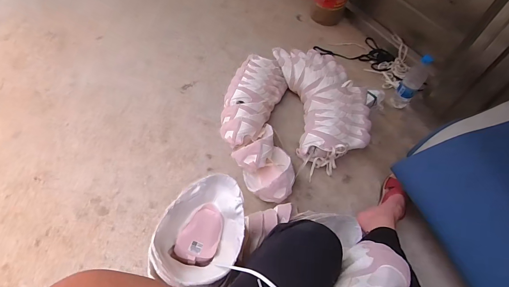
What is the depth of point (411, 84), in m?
1.027
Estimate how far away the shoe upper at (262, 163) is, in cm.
88.6
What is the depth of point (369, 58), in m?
1.265
